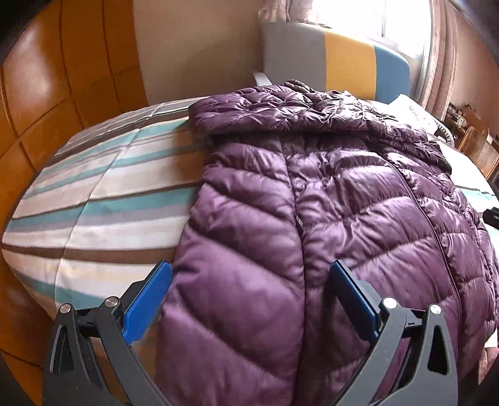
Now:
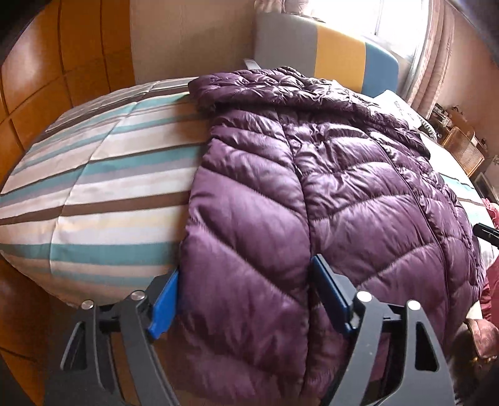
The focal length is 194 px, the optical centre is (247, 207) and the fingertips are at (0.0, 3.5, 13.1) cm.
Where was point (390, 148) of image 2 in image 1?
[410, 172]
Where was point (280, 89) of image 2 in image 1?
[284, 112]
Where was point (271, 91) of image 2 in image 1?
[272, 116]
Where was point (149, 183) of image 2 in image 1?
[142, 233]
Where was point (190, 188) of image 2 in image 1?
[176, 248]
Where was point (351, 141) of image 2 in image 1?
[364, 172]
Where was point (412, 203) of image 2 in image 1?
[433, 248]
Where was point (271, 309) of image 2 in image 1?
[249, 386]
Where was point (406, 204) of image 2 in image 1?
[425, 253]
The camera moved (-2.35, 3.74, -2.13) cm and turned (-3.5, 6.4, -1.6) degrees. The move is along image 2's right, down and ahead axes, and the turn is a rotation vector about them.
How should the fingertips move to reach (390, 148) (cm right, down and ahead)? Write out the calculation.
Same point in image 1: (410, 172)
Lens distortion: too large to triangulate
Depth ~ 21.5 cm
Right of the camera ~ 20.9 cm
Down from the camera ~ -8.6 cm
Offset = (right, down, depth) - fingertips = (20.9, -8.6, 21.5) - (0.0, 3.5, 13.1) = (20.9, -12.1, 8.4) cm
Would the fingertips close on that exact spot? no
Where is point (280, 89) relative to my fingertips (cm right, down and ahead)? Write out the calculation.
Same point in image 1: (284, 112)
Lens distortion: too large to triangulate
Depth ~ 24.7 cm
Right of the camera ~ 4.9 cm
Down from the camera ~ -17.5 cm
Offset = (right, down, depth) - fingertips = (4.9, -17.5, 24.7) - (0.0, 3.5, 13.1) = (4.9, -21.0, 11.6) cm
Would the fingertips close on that exact spot? no
